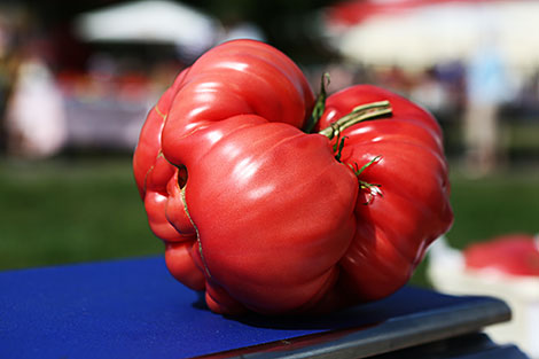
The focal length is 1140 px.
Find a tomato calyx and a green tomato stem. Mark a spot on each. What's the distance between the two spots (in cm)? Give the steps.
Tomato calyx: at (340, 140), depth ≈ 55.7 cm
Green tomato stem: at (358, 117), depth ≈ 56.4 cm
Gap in the image plane ≈ 1.5 cm
Depth gap = 56.4 - 55.7 = 0.7 cm
Distance = √(gap in the image plane² + depth gap²) = √(1.5² + 0.7²) = 1.7 cm
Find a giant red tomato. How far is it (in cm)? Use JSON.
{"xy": [287, 187], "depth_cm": 50.3}
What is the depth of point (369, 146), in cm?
54.4
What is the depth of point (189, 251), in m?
0.55
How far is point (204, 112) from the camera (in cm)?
52.4
